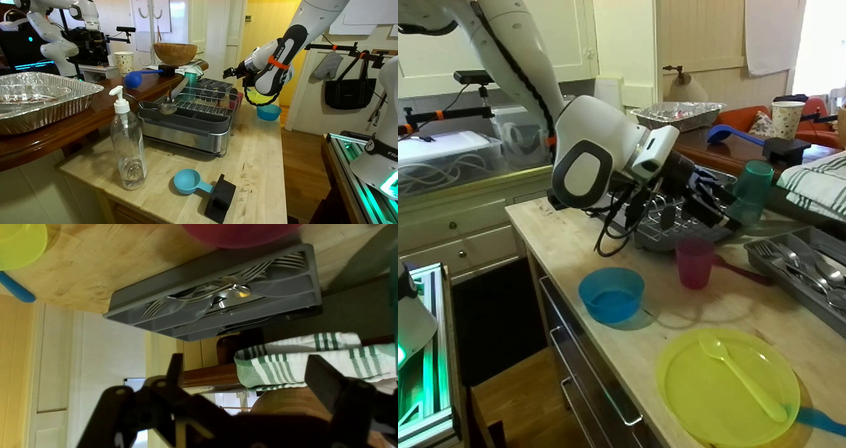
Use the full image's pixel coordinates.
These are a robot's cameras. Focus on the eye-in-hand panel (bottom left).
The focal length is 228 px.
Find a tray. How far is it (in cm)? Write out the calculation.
Position in the image: (168, 281)
Edge pixels: (103, 317), (317, 271)
Apparent size = √((317 − 103)² + (317 − 271)²) = 219 px
Physical size ≈ 31.0 cm
Distance from the camera = focal length × physical size ÷ apparent size = 228 × 31.0 ÷ 219 = 32.3 cm
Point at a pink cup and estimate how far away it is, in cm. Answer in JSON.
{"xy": [242, 235], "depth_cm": 12.9}
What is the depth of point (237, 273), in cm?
25.9
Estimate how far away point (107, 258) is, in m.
0.28
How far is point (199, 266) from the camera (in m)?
0.29
